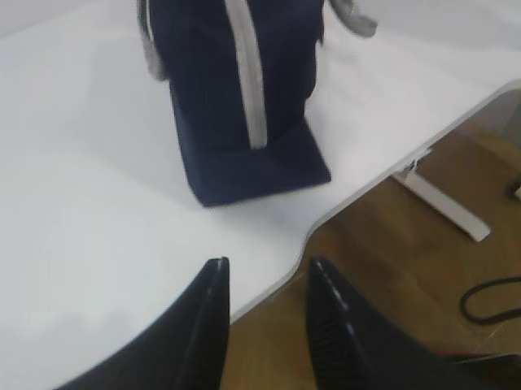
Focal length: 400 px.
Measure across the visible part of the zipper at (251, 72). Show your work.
Actual size: about 1.6 cm
Edge pixels: (239, 74), (261, 71)
Apparent size = sqrt((261 - 239)^2 + (74 - 71)^2) = 22 px
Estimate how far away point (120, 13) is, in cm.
67.2
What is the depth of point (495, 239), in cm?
115.1
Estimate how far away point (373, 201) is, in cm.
128.8
